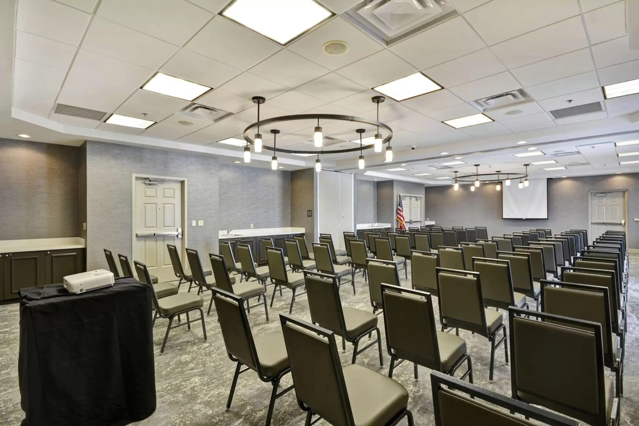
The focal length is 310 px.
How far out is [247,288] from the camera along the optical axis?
12.8 ft

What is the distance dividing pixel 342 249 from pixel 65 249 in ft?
19.2

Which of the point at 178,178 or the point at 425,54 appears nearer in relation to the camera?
the point at 425,54

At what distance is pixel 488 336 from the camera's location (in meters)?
2.53

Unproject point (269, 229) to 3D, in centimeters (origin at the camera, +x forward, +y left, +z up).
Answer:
(923, 151, -50)

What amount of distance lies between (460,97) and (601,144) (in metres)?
4.76

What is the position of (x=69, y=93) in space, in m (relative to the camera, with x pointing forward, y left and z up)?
(3.68, 2.99, 1.43)

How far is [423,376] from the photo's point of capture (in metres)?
2.62

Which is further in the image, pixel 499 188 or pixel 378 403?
pixel 499 188

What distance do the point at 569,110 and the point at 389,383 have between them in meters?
4.95

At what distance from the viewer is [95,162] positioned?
18.0 ft

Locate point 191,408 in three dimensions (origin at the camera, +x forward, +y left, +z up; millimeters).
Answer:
(2268, 948, -1443)

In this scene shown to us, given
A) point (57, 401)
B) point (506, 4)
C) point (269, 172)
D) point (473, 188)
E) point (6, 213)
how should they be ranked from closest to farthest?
point (57, 401) < point (506, 4) < point (6, 213) < point (269, 172) < point (473, 188)

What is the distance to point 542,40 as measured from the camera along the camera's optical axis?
8.69 ft

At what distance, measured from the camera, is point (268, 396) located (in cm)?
239

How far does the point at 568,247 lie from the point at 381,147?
14.4 feet

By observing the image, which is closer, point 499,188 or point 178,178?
point 178,178

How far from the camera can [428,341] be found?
1.98 metres

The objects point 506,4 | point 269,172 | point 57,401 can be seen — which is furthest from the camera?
point 269,172

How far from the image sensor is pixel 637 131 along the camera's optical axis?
5117 mm

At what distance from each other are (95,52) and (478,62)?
11.8 ft

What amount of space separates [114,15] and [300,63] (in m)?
1.52

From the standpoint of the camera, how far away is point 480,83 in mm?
3553
